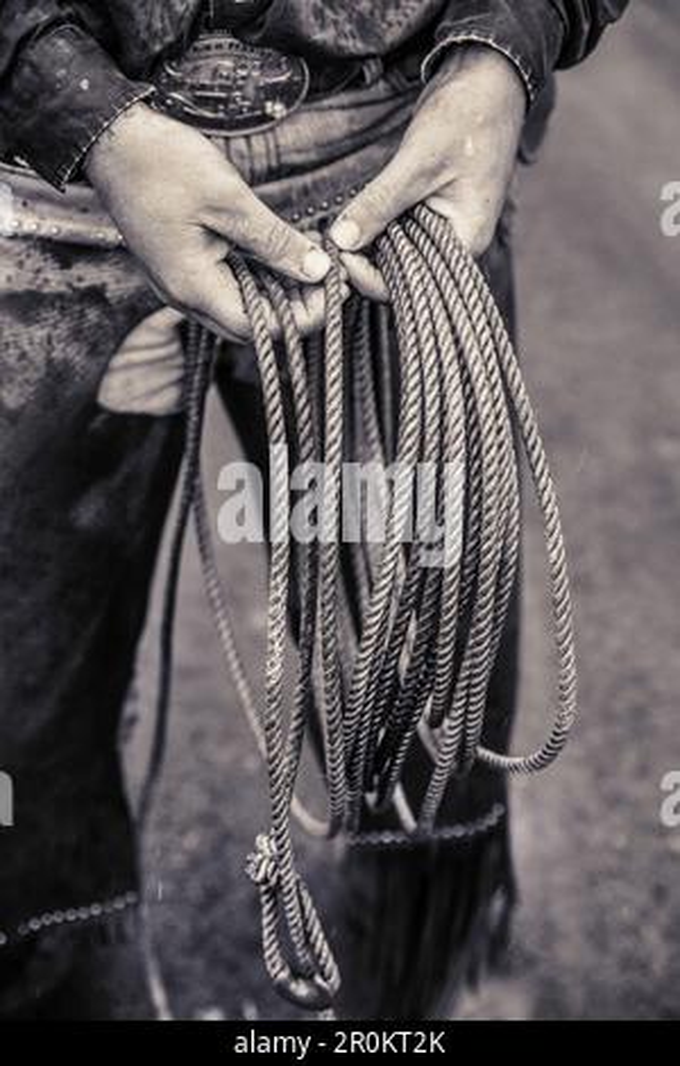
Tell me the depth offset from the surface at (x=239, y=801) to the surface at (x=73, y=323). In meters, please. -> -0.62 m
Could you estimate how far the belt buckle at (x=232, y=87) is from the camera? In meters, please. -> 1.52 m
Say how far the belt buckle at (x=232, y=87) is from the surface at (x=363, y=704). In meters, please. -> 0.41 m
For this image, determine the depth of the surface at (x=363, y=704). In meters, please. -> 1.55 m
